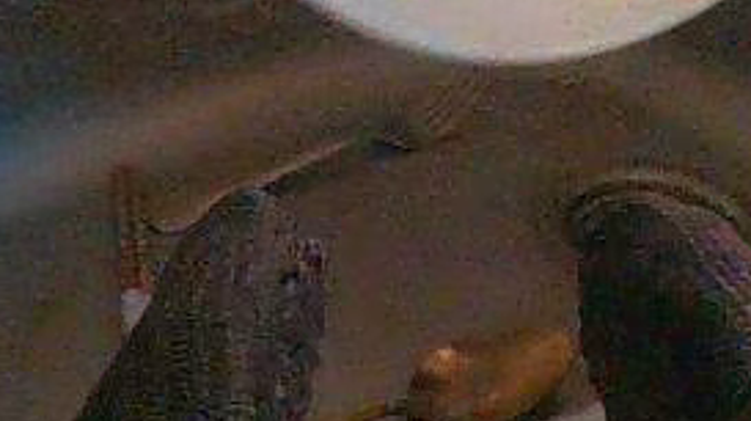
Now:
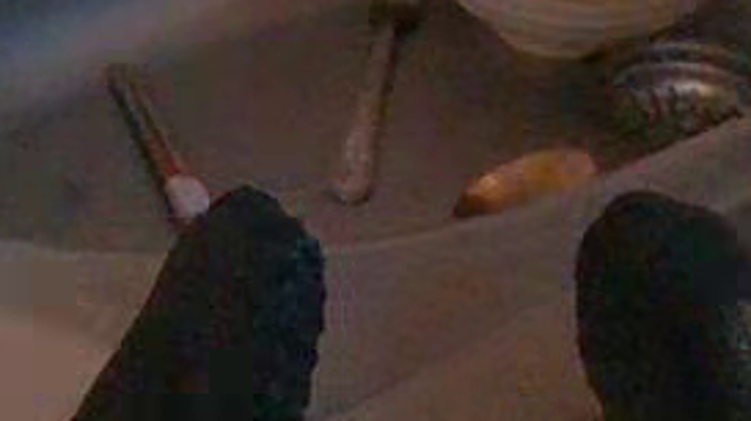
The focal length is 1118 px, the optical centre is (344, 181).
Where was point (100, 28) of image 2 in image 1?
[82, 140]
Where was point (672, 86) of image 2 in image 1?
hidden
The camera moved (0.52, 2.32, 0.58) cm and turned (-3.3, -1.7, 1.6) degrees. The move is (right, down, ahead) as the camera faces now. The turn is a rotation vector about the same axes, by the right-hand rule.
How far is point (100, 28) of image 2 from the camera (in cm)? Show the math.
In image 1: (82, 140)
Lens distortion: small
With the camera's turn undone = (82, 140) rotated by (3.3, 1.7, -1.6) degrees = (114, 83)
Disparity in y = 83 − 28 = 55 px
Pixels from centre = 83 − 181 = -98 px
Depth = (focal length × move down − pixels from centre × move ahead) ÷ disparity = (1118 × 2.32 − (-98) × 0.58) ÷ 55 = (2593.76 − (-56.84)) ÷ 55 = 2650.6 ÷ 55 = 48.2 cm
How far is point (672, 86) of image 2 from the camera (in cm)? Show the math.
In image 1: hidden, so can't triangulate
Depth ≈ 49.7 cm
